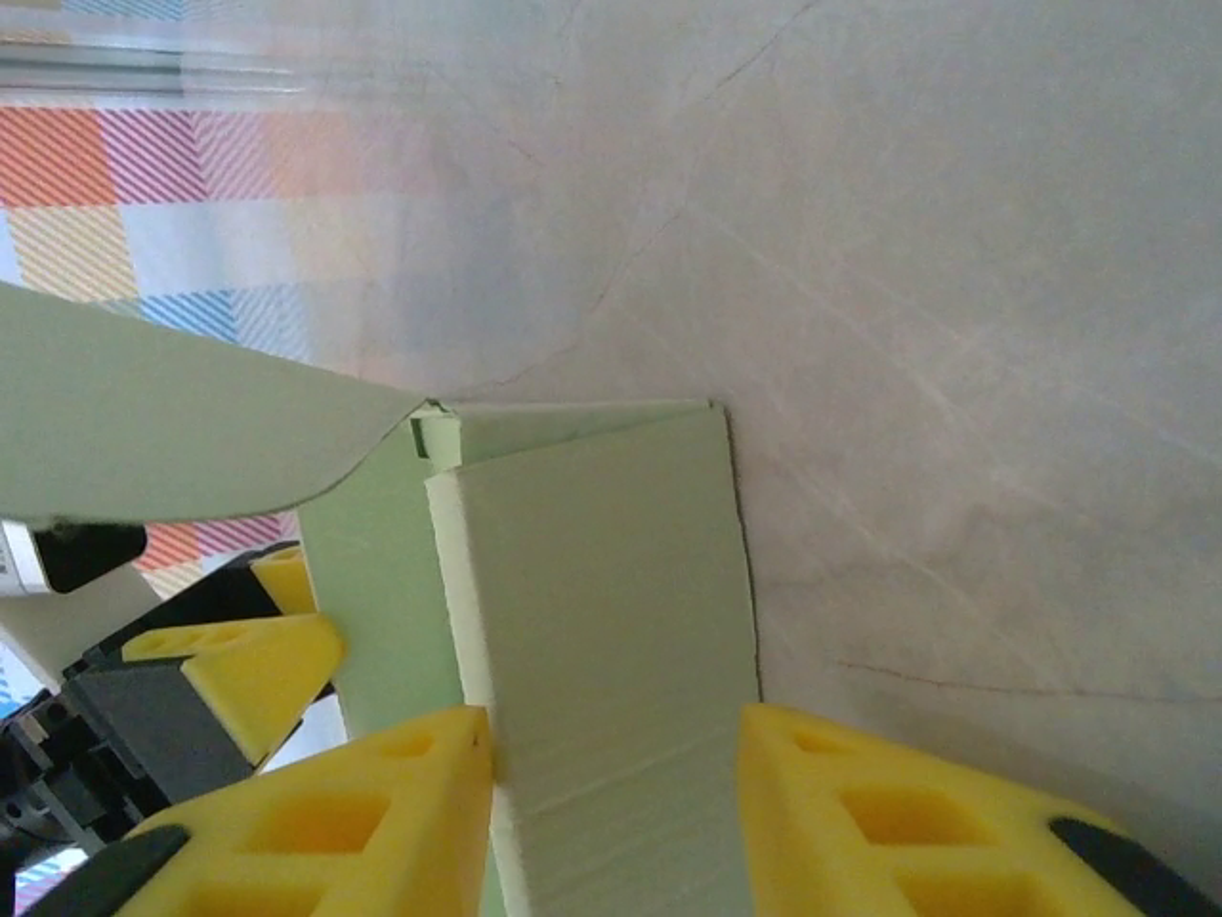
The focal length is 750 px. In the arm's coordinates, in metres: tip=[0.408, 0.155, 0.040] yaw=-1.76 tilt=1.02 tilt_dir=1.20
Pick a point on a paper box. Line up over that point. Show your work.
Paper box: pixel (537, 564)
Going straight down, the gripper lands at: (698, 708)
Error right in the image ≈ -0.010 m
Error up in the image ≈ 0.021 m
Image right, in the arm's axes = (cos(yaw), sin(yaw)) = (cos(-1.76), sin(-1.76)) = (-0.188, -0.982)
Image up, in the arm's axes = (-sin(yaw), cos(yaw)) = (0.982, -0.188)
Move = error right × image right + error up × image up = -0.010 × (-0.188, -0.982) + 0.021 × (0.982, -0.188) = (0.023, 0.006) m
Target = tip + move = (0.408, 0.155) + (0.023, 0.006) = (0.431, 0.161) m
Length of the move = √(0.023² + 0.006²) = 0.024 m
Lined up before moving (within 0.02 m)? 0.024 ≥ 0.02, so no
